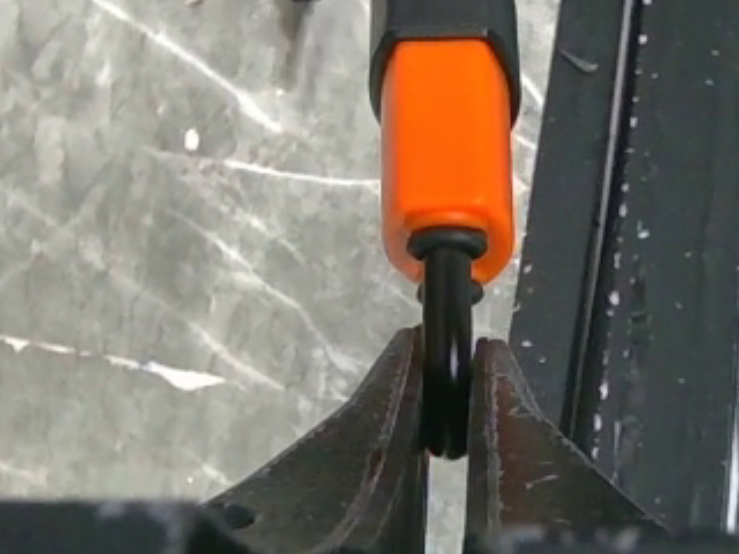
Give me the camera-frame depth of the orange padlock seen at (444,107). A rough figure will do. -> Its depth is about 12 cm.
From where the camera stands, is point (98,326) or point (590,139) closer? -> Point (98,326) sits closer.
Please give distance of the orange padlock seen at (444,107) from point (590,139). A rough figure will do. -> Around 27 cm.
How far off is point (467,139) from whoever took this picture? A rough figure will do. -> Its depth is about 12 cm.
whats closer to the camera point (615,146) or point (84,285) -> Point (84,285).
